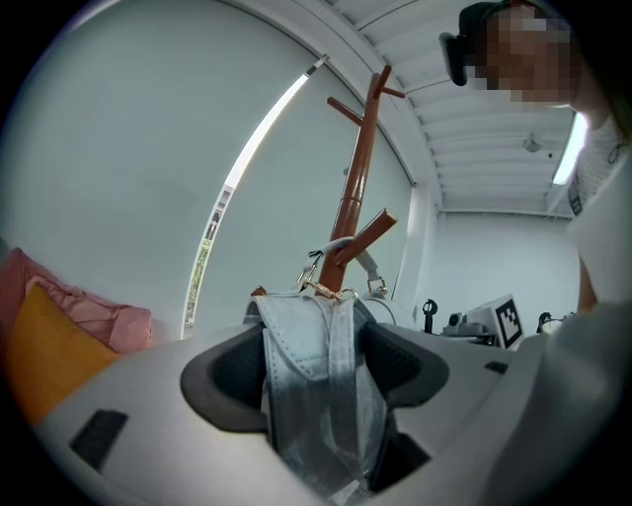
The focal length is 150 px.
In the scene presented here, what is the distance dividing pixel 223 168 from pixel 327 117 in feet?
2.344

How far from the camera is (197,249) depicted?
0.414 meters

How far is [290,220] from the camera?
634 millimetres

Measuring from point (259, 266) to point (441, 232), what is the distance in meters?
2.991

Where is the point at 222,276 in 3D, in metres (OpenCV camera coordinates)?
(-0.336, 0.087, 0.470)

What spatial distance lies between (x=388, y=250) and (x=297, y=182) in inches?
41.50

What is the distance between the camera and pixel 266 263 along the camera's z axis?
0.573m

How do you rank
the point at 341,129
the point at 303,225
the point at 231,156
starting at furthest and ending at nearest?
1. the point at 341,129
2. the point at 303,225
3. the point at 231,156

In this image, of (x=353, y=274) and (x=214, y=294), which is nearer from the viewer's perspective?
(x=214, y=294)

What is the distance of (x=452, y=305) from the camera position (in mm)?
1839

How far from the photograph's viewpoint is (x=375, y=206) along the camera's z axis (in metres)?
1.108

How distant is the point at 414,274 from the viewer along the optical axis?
1.528m

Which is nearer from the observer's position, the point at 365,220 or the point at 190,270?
the point at 190,270

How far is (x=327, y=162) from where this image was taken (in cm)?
74.7

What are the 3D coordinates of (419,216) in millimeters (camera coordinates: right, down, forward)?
(1276, -440, 1649)

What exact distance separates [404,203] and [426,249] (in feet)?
2.088

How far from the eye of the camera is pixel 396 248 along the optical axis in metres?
1.453

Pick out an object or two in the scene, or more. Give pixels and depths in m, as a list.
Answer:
- low peg (362, 234): 0.130 m
